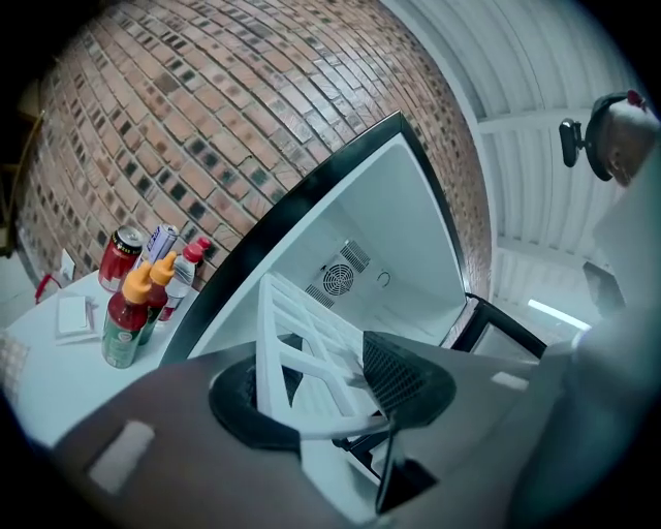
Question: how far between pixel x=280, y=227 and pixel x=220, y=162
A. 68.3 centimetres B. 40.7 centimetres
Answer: B

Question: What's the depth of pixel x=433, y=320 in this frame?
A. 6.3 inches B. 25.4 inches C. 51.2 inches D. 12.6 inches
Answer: D

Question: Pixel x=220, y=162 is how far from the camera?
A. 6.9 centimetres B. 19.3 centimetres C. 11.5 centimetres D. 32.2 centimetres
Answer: D

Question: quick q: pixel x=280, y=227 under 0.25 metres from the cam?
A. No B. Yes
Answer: B

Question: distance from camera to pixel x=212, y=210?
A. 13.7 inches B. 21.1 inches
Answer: A

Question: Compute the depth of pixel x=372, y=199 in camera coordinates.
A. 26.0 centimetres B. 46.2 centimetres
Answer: A

